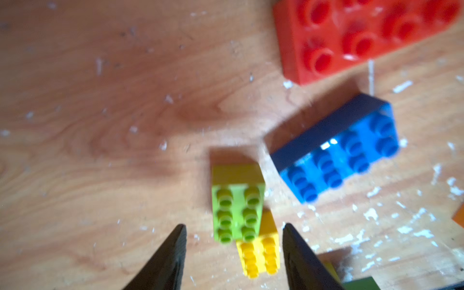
Moving straight along its axis, the tool tip reaches the level of the red studded plastic brick at <331, 33> after 1.1 centimeters.
The left/right displacement of the red studded plastic brick at <331, 33> relative to the tool tip is 3.7 centimeters to the right.
The in-plane displacement between the gripper axis and the yellow brick at <258, 253> amounts to 1.9 centimeters to the right and 4.0 centimeters down.
In the eye-in-hand camera, the up/down gap between the gripper's aim and the red studded plastic brick at <331, 33> is 9.4 centimeters up.
